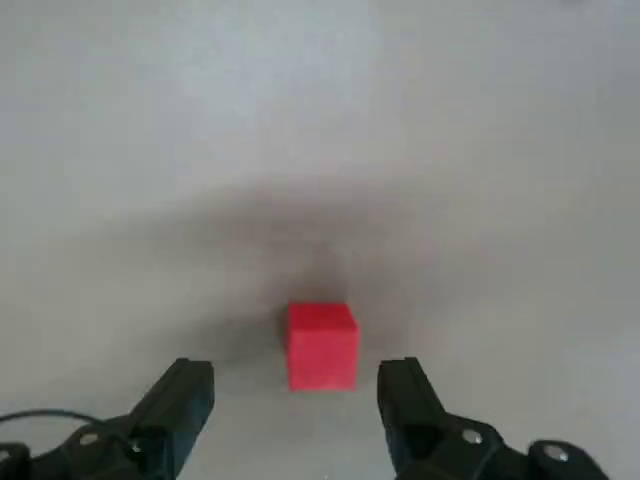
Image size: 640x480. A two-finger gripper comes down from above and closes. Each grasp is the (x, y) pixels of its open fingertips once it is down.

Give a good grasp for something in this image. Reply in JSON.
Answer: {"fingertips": [[266, 335], [365, 335]]}

